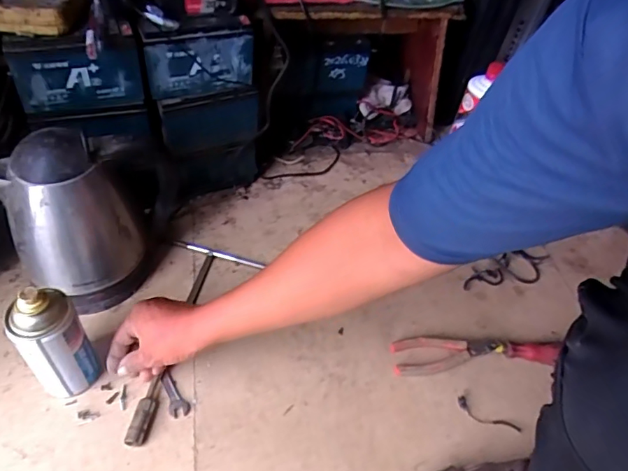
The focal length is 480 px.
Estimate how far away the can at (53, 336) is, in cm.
53.9
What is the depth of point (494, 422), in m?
0.62
